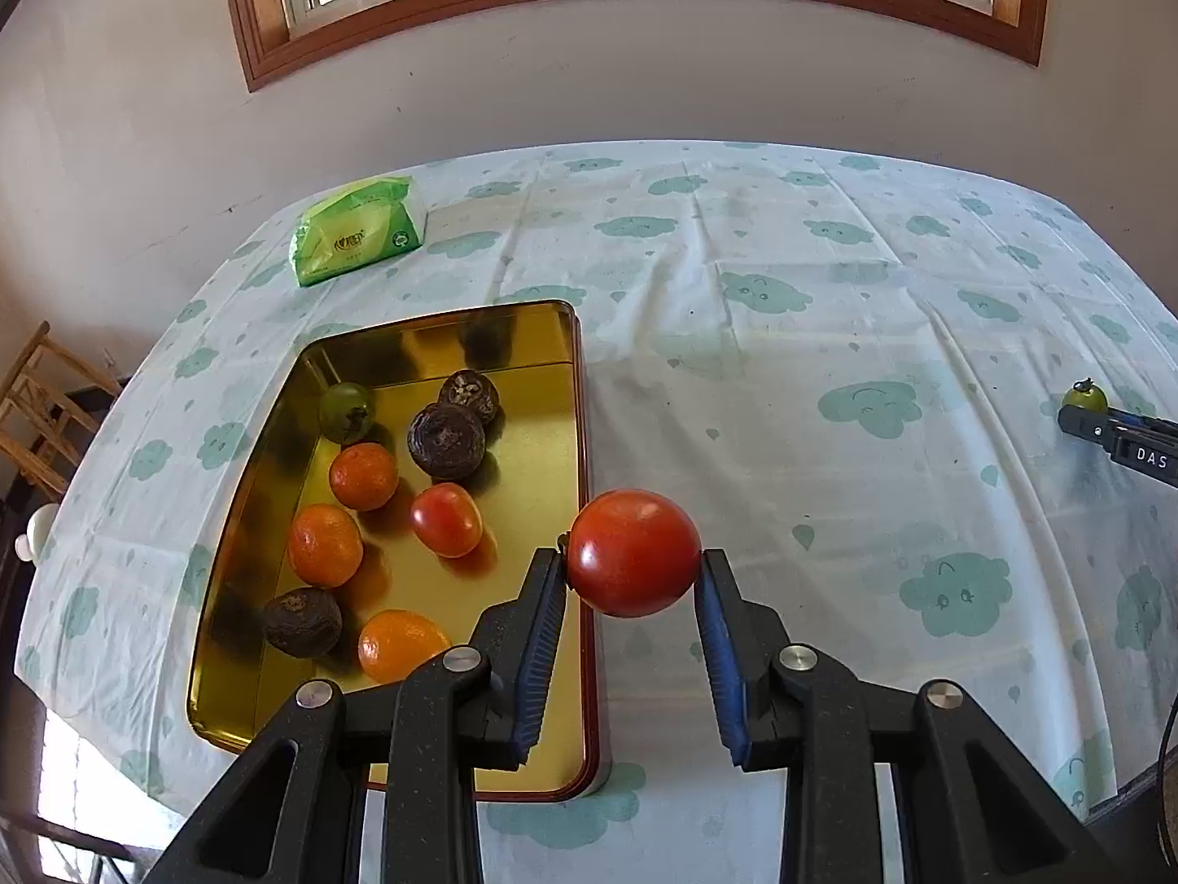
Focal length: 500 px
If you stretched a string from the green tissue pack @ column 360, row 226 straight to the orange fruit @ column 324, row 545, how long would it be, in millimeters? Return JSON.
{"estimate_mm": 331}
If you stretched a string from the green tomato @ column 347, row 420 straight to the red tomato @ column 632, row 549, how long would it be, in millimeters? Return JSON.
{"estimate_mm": 214}
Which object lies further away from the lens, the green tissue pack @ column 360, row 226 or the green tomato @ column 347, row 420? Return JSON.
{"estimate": "green tissue pack"}
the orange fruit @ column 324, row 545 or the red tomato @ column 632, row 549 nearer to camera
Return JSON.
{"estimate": "red tomato"}
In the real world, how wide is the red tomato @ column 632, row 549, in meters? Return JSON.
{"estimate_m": 0.031}
